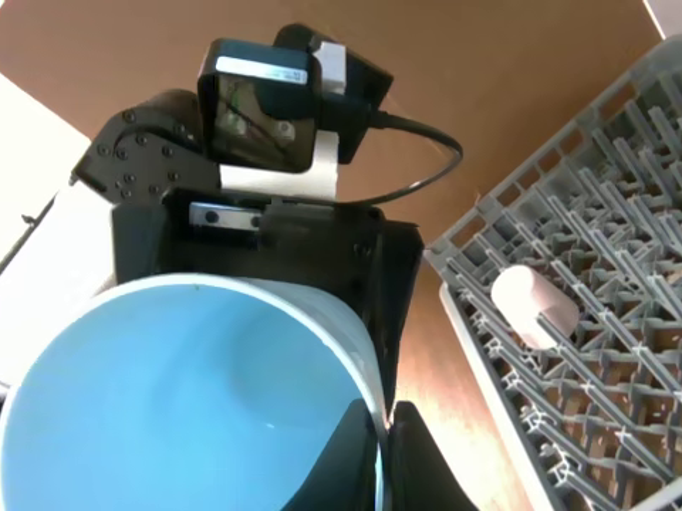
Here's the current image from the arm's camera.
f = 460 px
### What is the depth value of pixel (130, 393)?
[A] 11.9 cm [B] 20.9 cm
[A] 11.9 cm

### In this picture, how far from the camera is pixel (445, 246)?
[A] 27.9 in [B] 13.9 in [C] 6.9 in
[A] 27.9 in

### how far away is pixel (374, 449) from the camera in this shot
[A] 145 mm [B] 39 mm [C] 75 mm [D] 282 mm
[C] 75 mm

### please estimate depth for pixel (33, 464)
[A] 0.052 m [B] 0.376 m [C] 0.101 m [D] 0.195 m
[C] 0.101 m

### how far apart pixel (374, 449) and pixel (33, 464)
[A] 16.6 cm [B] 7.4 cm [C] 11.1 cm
[B] 7.4 cm

